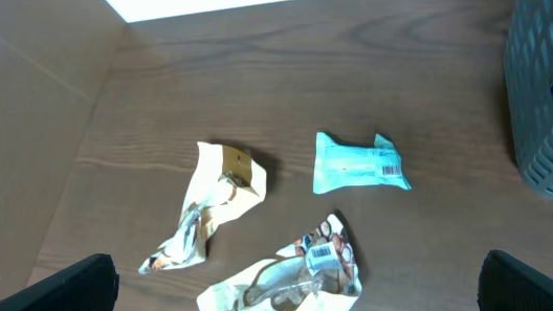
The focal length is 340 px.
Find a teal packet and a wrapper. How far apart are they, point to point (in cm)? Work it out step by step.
Teal packet: pixel (350, 165), depth ≈ 44.2 cm
Wrapper: pixel (226, 186), depth ≈ 47.6 cm
Offset across the image ≈ 16.8 cm
Depth offset = 47.6 − 44.2 = 3.4 cm
Straight-line distance = √(offset across the image² + depth offset²) = √(16.8² + 3.4²) = 17.1 cm
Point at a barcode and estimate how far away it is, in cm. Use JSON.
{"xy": [392, 170], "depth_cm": 42.7}
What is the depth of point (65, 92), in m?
0.648
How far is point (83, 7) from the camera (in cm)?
67.8
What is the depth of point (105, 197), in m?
0.605
